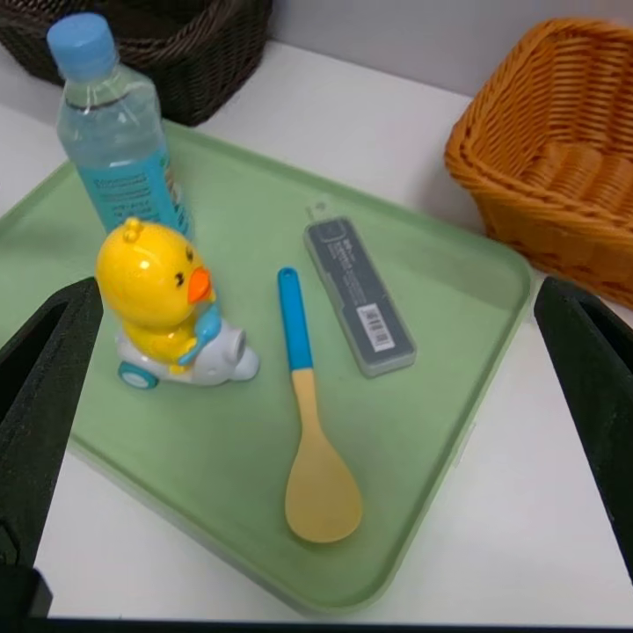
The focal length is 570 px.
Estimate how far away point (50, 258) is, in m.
0.44
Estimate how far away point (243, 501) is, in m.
0.32
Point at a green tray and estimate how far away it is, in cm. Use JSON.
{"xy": [194, 442], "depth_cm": 34.5}
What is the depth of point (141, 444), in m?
0.35
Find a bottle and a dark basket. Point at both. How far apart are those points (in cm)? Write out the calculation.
Bottle: pixel (108, 128), depth ≈ 31.8 cm
Dark basket: pixel (190, 40), depth ≈ 41.7 cm
Gap across the image ≈ 10.3 cm
Depth gap = 41.7 − 31.8 = 9.9 cm
Total distance = √(gap across the image² + depth gap²) = √(10.3² + 9.9²) = 14.3 cm
